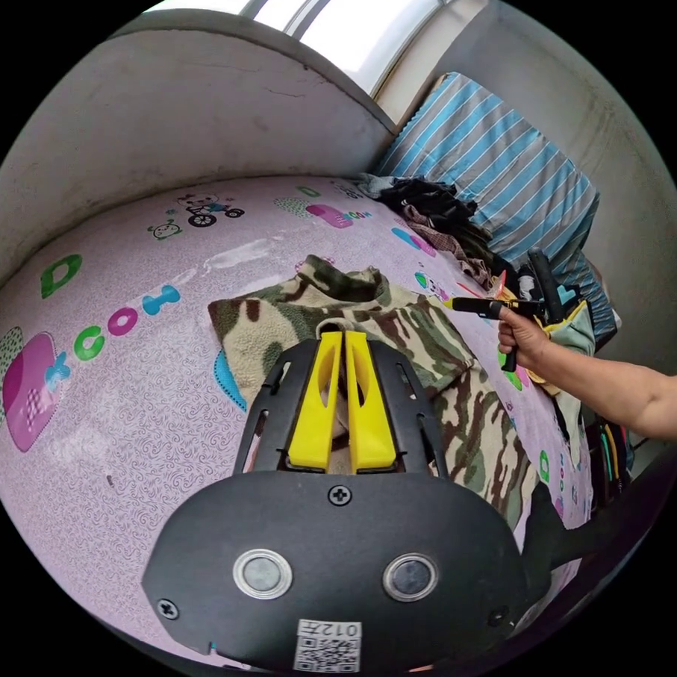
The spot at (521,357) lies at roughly 26.8 centimetres from the camera.
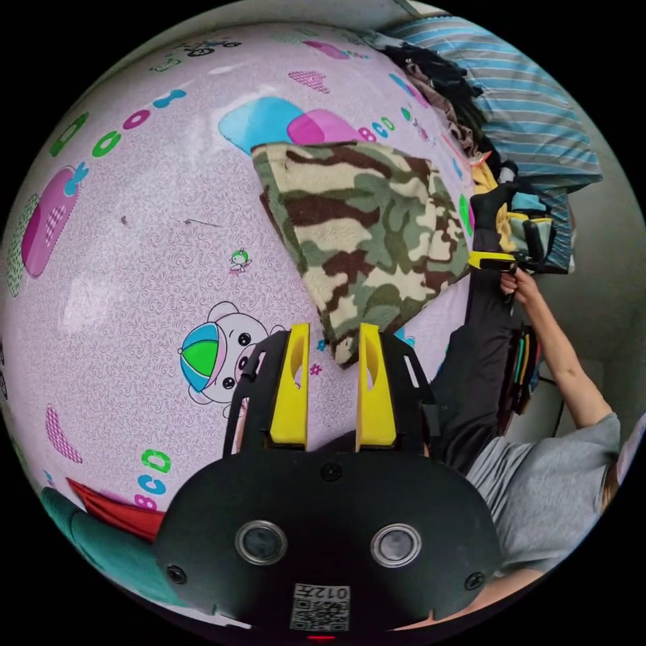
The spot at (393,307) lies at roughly 26.6 centimetres from the camera.
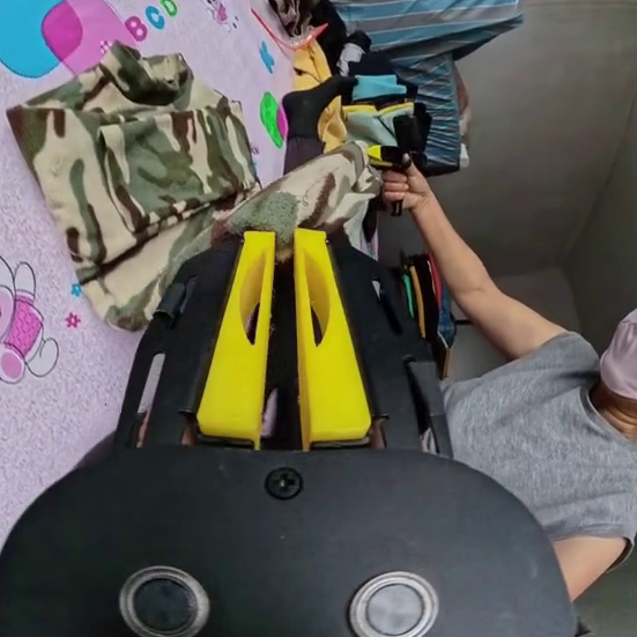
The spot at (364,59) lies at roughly 114.7 centimetres from the camera.
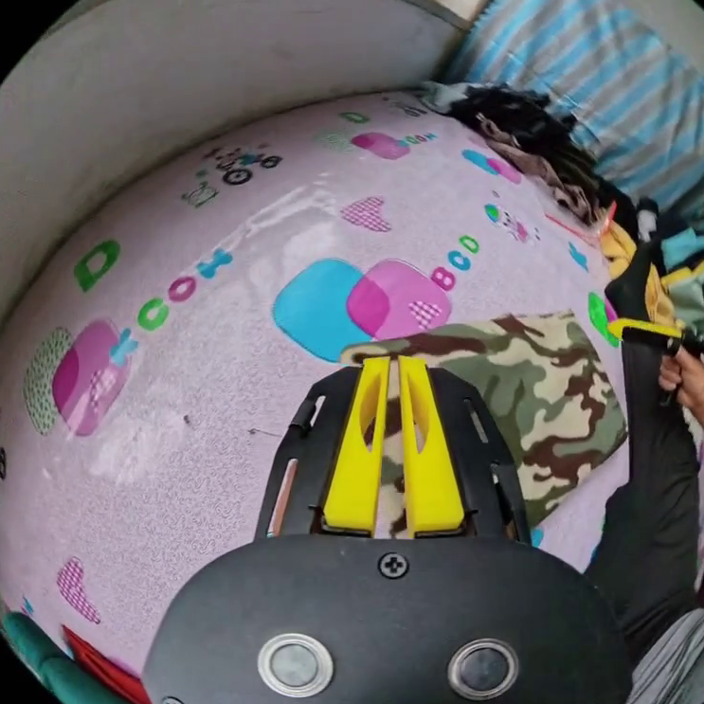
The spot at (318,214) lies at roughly 41.8 centimetres from the camera.
